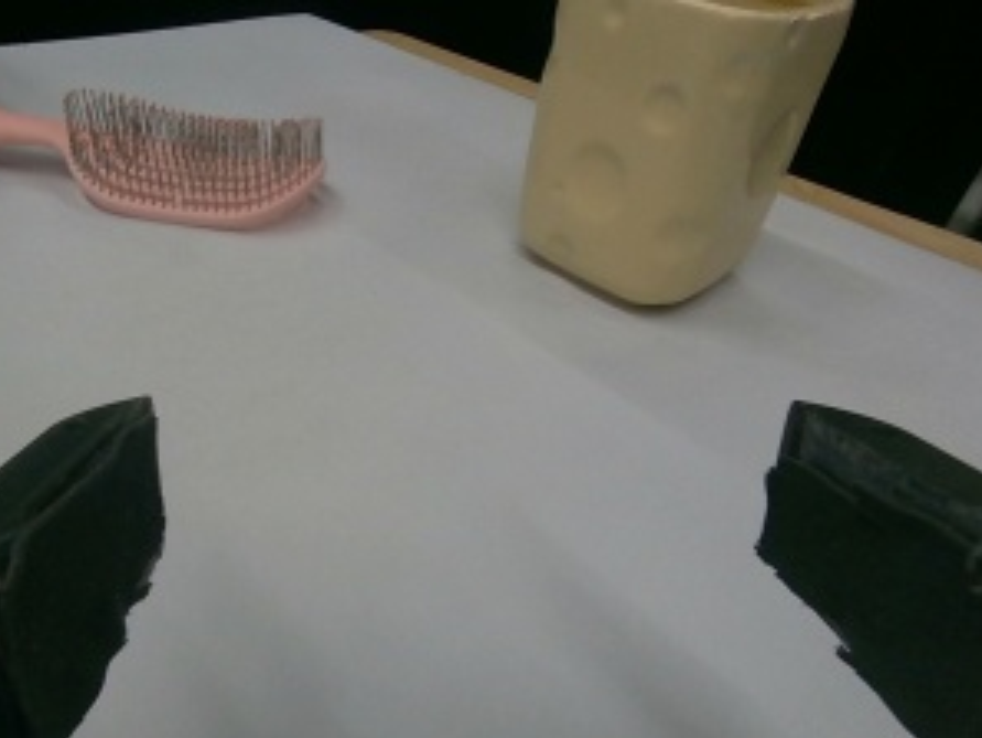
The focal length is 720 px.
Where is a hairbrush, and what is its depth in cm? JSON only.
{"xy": [173, 167], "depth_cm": 33.0}
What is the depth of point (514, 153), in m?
0.420
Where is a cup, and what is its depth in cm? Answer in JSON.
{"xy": [686, 77], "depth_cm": 23.4}
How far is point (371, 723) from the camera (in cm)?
15.1
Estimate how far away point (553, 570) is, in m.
0.186
